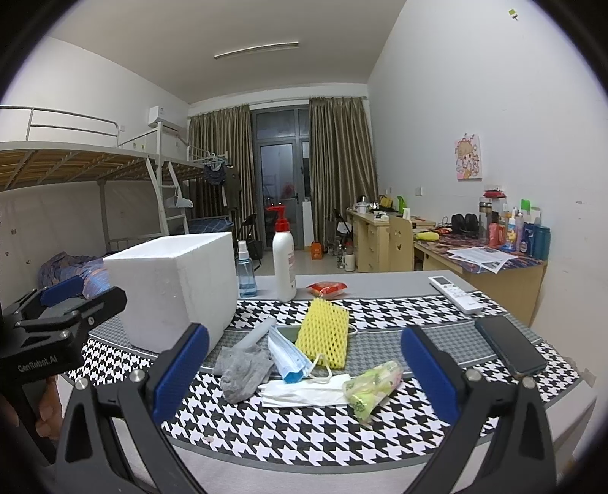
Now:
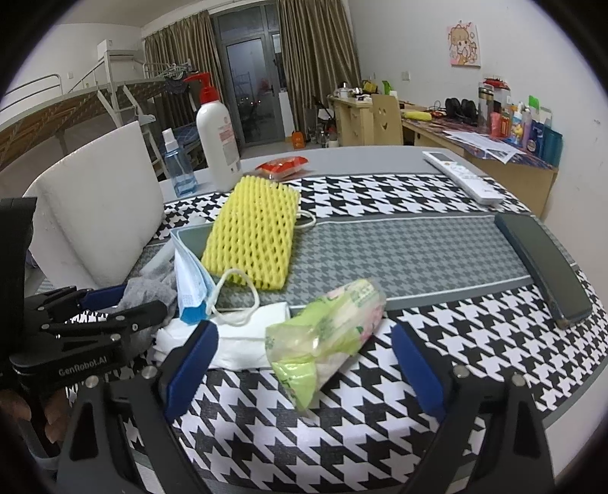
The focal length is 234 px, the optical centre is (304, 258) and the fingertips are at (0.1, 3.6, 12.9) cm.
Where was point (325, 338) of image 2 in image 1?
[377, 383]
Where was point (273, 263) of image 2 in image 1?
[338, 353]
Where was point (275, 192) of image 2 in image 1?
[335, 311]
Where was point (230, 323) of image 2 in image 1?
[318, 382]
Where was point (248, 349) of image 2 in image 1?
[330, 395]
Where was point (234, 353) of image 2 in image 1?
[322, 397]
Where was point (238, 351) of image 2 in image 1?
[324, 396]
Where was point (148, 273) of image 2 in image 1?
[242, 349]
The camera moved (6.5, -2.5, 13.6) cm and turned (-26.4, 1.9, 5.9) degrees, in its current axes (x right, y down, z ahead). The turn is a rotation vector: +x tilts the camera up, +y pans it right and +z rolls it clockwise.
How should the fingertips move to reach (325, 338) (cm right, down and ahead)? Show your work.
In image 1: (377, 383)
Lens distortion: too large to triangulate
Depth by eye ≈ 11.0 cm
Right of the camera = (x - centre x) · depth / focal length = (325 - 304) · 11.0 / 234 = 1.0 cm
Down from the camera = (y - centre y) · depth / focal length = (338 - 258) · 11.0 / 234 = 3.8 cm
From the fingertips = (right, down, depth) - fingertips = (1.0, 3.8, 11.0) - (0.1, 3.6, 12.9) = (0.9, 0.2, -1.9) cm
Would the fingertips close on that exact spot? yes
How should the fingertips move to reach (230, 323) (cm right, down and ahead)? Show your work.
In image 1: (318, 382)
Lens distortion: too large to triangulate
Depth by eye ≈ 14.7 cm
Right of the camera ≈ -5.0 cm
Down from the camera ≈ 4.3 cm
From the fingertips = (right, down, depth) - fingertips = (-5.0, 4.3, 14.7) - (0.1, 3.6, 12.9) = (-5.1, 0.7, 1.8) cm
Would the fingertips close on that exact spot? no
